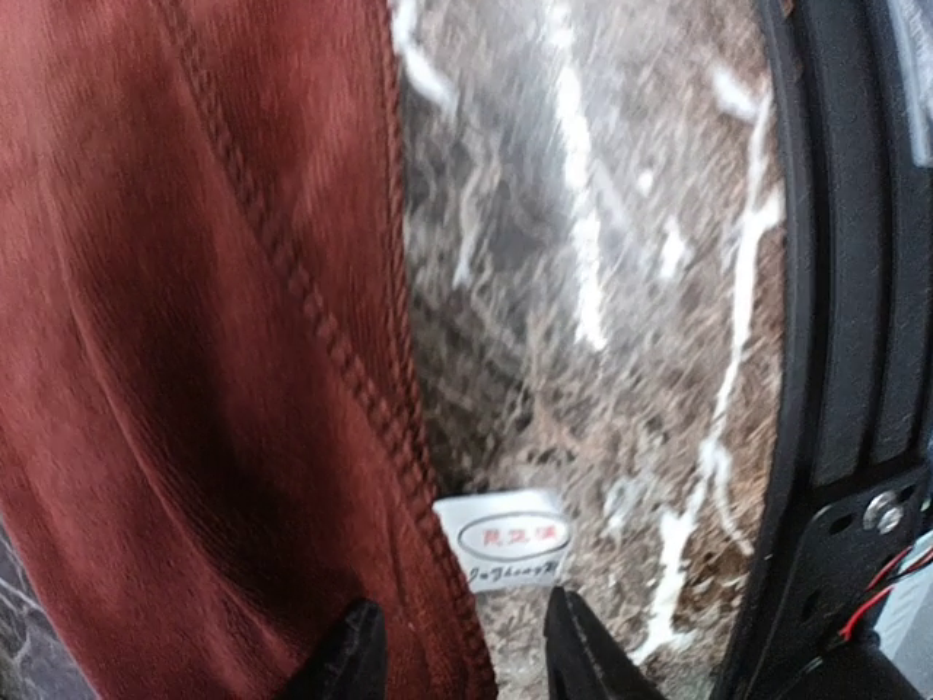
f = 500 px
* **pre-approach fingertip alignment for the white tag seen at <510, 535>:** 1.1cm to the right, 0.1cm up
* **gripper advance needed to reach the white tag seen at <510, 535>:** 2.4cm
